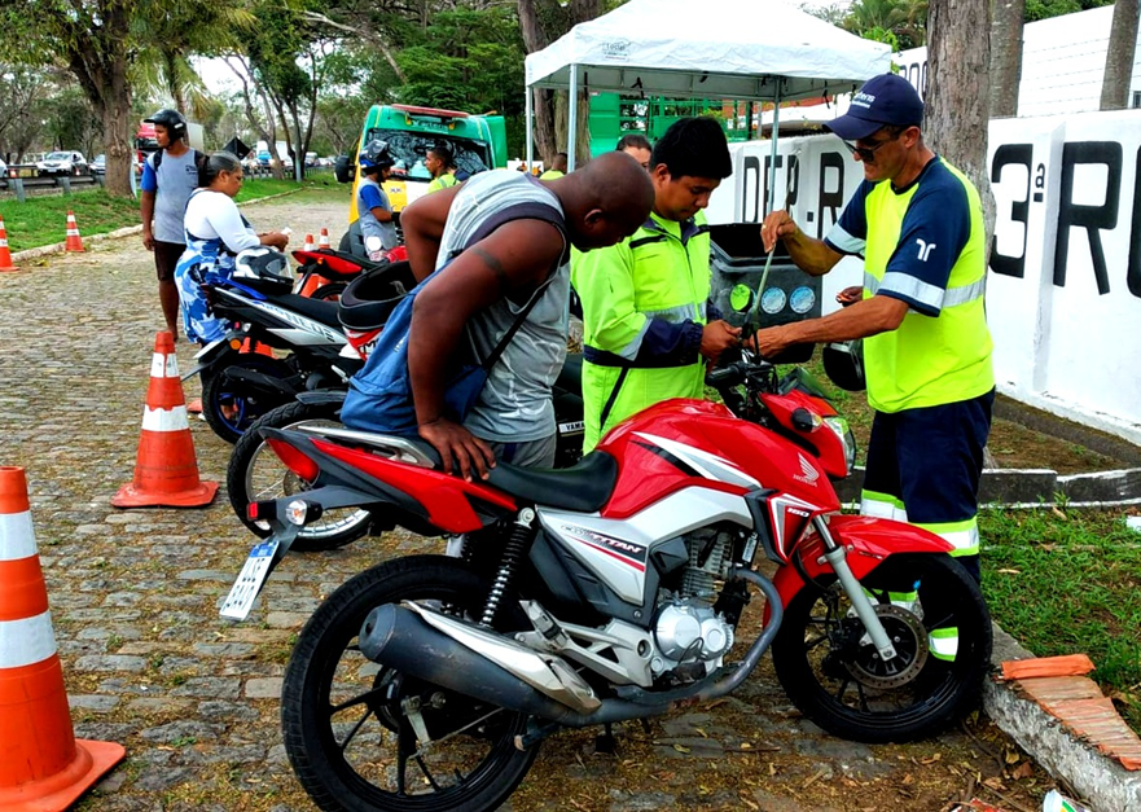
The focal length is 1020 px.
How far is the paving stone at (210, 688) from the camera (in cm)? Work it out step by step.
Opposite edges: (171, 692), (240, 692)
Actual size ≈ 23.4 cm
Apparent size = 240 - 171 = 69 px
Distance = focal length · actual size / apparent size = 1020 · 23.4 / 69 = 345.9 cm
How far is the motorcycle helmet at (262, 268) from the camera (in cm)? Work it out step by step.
Opposite edges: (231, 277), (292, 277)
Actual size ≈ 34.2 cm
Apparent size = 292 - 231 = 61 px
Distance = focal length · actual size / apparent size = 1020 · 34.2 / 61 = 571.9 cm
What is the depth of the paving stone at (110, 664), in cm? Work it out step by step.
Opposite edges: (74, 662), (147, 663)
Actual size ≈ 25.4 cm
Apparent size = √((147 - 74)² + (663 - 662)²) = 73 px
Distance = focal length · actual size / apparent size = 1020 · 25.4 / 73 = 354.9 cm
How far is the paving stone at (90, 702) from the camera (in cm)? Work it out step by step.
Opposite edges: (68, 699), (118, 703)
Actual size ≈ 16.2 cm
Apparent size = √((118 - 68)² + (703 - 699)²) = 50 px
Distance = focal length · actual size / apparent size = 1020 · 16.2 / 50 = 330.5 cm
